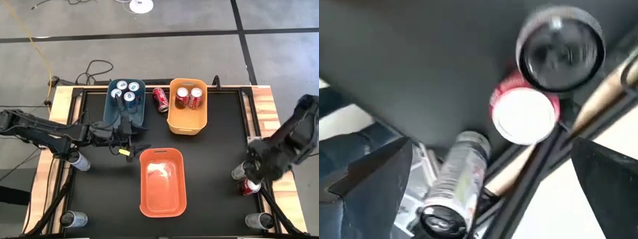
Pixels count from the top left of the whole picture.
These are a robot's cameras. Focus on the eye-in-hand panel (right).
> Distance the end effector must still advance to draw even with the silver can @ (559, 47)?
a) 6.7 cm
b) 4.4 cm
a) 6.7 cm
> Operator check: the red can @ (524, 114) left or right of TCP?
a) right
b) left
a) right
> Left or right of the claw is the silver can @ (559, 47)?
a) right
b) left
a) right
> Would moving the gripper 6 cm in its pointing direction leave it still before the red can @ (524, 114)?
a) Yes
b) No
a) Yes
